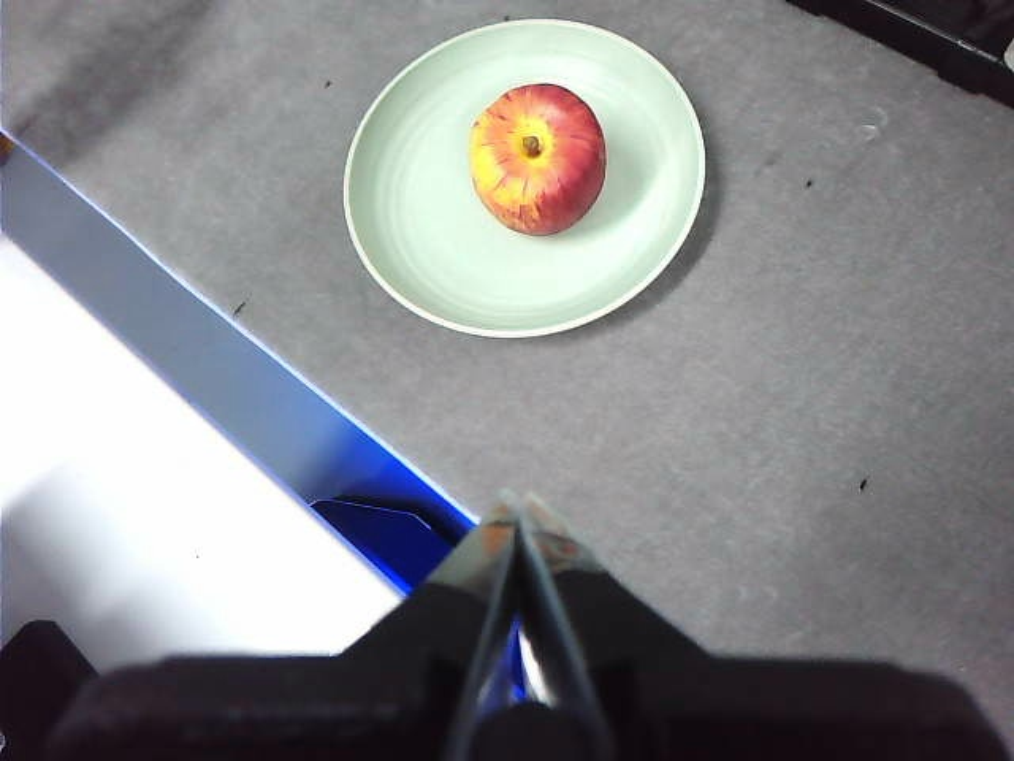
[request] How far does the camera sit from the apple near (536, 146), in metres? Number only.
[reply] 0.354
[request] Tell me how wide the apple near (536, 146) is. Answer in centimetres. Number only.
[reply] 6.7
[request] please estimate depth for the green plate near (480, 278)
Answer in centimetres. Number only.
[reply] 40.4
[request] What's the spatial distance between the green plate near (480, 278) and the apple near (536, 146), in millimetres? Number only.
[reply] 82
